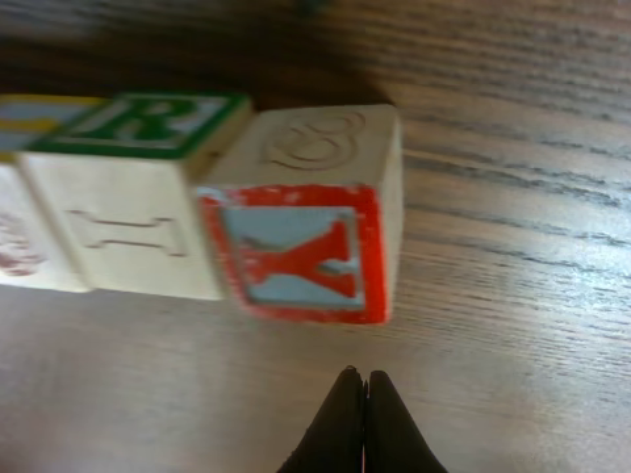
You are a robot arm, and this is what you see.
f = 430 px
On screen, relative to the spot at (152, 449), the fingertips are higher.
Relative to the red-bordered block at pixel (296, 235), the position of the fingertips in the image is lower.
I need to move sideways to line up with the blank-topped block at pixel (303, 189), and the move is 8 millimetres to the left.
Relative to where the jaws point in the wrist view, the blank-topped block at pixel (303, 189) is 51 millimetres up.
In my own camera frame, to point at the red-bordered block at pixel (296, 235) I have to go up.
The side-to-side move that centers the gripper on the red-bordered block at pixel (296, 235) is 10 millimetres to the left.
